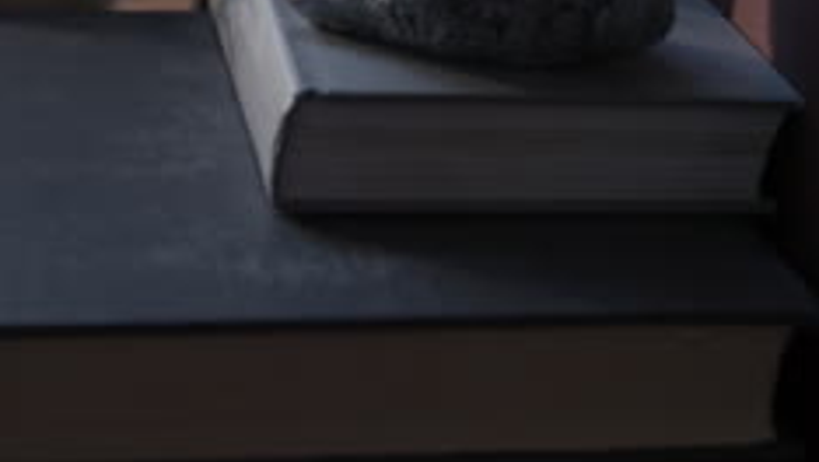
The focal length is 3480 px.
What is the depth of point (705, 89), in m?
1.004
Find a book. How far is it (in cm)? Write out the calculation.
Pixel: (484, 110)
Edges: (232, 75), (771, 145)
Size in the image = √((771 − 232)² + (145 − 75)²) = 544 px
Physical size ≈ 15.6 cm
Depth = focal length × physical size ÷ size in the image = 3480 × 15.6 ÷ 544 = 99.8 cm
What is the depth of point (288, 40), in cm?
102.6
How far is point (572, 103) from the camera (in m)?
0.990
